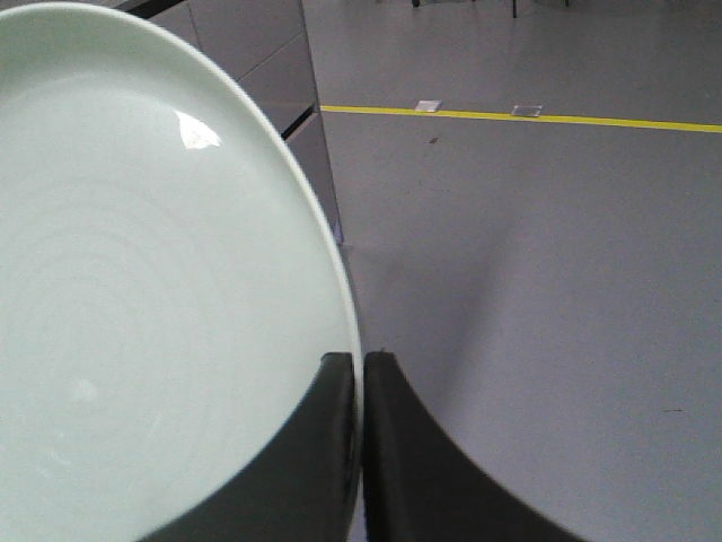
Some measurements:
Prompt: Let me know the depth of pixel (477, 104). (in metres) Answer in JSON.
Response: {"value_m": 2.54}

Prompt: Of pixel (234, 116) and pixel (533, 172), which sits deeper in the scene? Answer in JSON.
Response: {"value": "pixel (533, 172)"}

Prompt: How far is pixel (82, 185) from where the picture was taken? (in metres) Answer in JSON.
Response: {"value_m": 0.16}

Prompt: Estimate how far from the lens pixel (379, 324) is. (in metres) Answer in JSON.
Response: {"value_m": 1.54}

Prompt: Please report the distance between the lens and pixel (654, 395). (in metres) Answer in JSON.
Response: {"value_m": 1.25}

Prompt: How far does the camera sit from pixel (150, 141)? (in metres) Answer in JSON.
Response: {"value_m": 0.15}

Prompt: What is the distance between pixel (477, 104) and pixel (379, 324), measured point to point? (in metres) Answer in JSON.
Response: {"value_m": 1.42}

